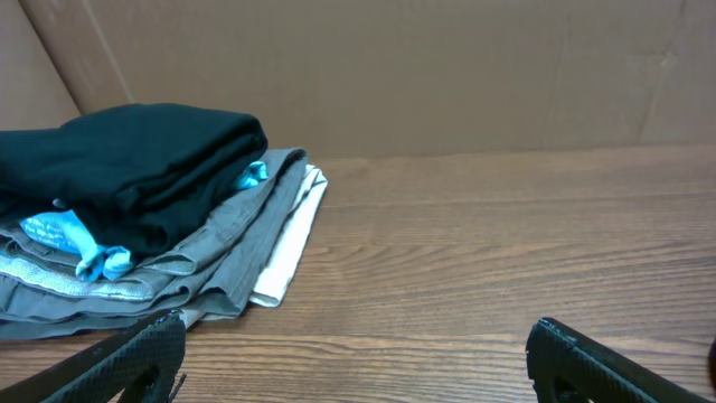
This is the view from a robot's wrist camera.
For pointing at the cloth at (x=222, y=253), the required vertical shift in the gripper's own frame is down.
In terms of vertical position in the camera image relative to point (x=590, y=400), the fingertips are further up.
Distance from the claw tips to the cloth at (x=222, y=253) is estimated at 26 cm.
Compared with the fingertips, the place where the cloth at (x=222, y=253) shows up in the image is higher.
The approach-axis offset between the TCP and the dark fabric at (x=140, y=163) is 23 cm.
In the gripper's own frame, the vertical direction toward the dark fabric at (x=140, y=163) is down.
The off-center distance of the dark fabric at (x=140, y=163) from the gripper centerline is 19 cm left.
